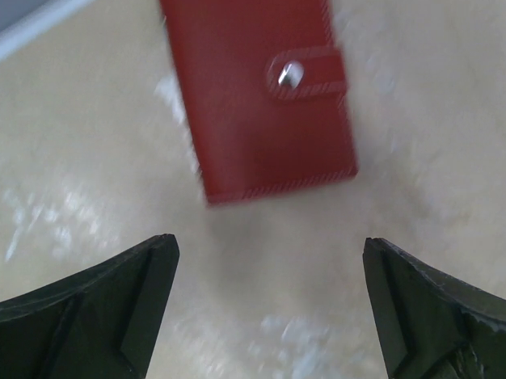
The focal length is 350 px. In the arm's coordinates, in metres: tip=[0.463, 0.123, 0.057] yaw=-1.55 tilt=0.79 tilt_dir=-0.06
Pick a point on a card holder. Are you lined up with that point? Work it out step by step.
Card holder: pixel (263, 97)
Where the gripper would land if lowered vertically: (265, 229)
Gap right in the image ≈ -0.003 m
Gap up in the image ≈ 0.065 m
Image right, in the arm's axes = (cos(yaw), sin(yaw)) = (cos(-1.55), sin(-1.55)) = (0.021, -1.000)
Image up, in the arm's axes = (-sin(yaw), cos(yaw)) = (1.000, 0.021)
Move = gap right * image right + gap up * image up = -0.003 * (0.021, -1.000) + 0.065 * (1.000, 0.021) = (0.065, 0.004) m
Goal = tip + move = (0.463, 0.123) + (0.065, 0.004) = (0.528, 0.127) m
Length of the move = sqrt(0.065^2 + 0.004^2) = 0.065 m
Lined up (within 0.02 m)? 0.065 >= 0.02, so no
